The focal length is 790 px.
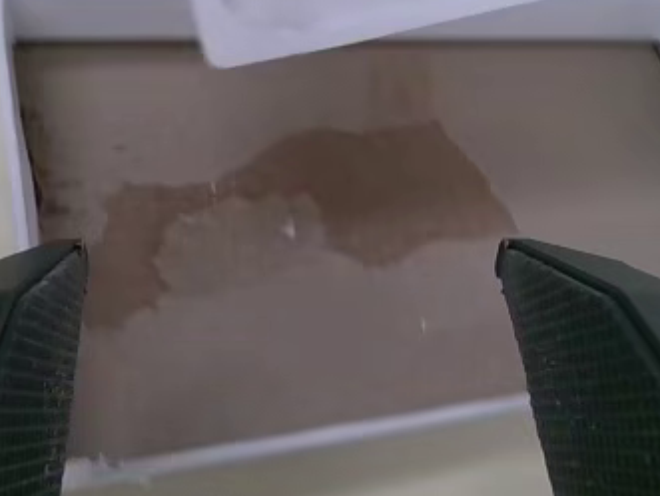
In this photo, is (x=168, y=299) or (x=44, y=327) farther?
(x=168, y=299)

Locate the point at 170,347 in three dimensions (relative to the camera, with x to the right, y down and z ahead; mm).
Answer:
(-32, 20, 155)

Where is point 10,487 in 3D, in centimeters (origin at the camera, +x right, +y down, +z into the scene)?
(-2.8, 2.1, 6.7)

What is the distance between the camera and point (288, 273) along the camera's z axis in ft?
0.567

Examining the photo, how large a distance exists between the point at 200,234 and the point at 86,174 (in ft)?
0.091

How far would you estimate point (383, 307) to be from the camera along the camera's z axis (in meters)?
0.178

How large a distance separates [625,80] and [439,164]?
7.8 centimetres

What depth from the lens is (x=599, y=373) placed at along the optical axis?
0.081m

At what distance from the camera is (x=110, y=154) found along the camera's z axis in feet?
0.550

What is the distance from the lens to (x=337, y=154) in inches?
7.48

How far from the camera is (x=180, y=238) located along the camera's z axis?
6.57 inches

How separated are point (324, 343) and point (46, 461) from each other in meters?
0.095

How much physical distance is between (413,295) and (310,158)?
40 mm

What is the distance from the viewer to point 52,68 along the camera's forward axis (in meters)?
0.169

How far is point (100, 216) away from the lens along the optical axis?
6.35 inches

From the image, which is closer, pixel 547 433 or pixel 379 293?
pixel 547 433

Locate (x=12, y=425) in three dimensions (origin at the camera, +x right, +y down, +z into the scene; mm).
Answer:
(-28, 16, 68)

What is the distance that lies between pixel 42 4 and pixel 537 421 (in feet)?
0.436

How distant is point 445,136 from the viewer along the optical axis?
206 mm
